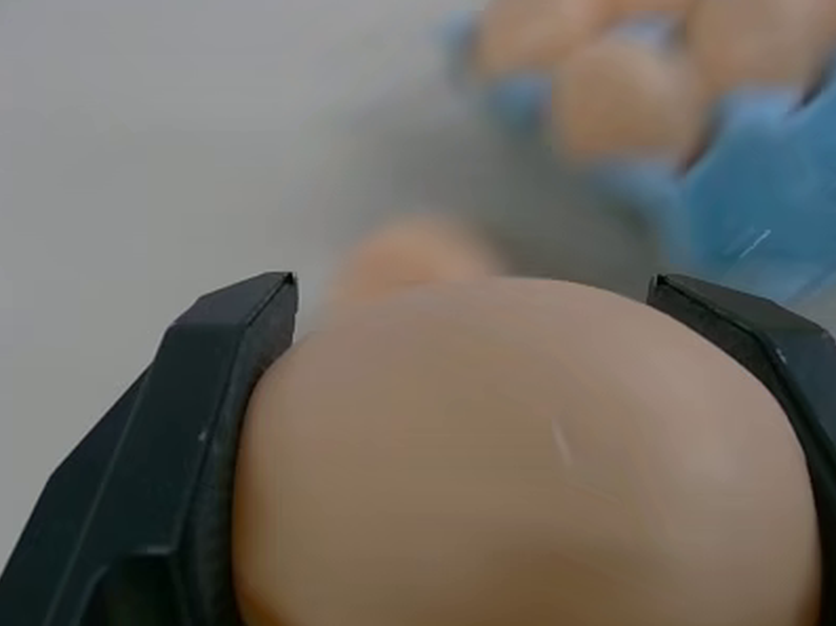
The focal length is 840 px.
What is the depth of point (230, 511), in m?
0.068
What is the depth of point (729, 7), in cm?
24.5
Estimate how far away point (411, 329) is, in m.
0.073
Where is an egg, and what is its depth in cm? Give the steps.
Location: (527, 530)
Opposite edges: (234, 515), (815, 515)
Size in pixels = 815 - 234 = 581 px
Real size ≈ 4.5 cm
Distance from the camera = focal length · real size / size in pixels = 840 · 4.5 / 581 = 6.5 cm
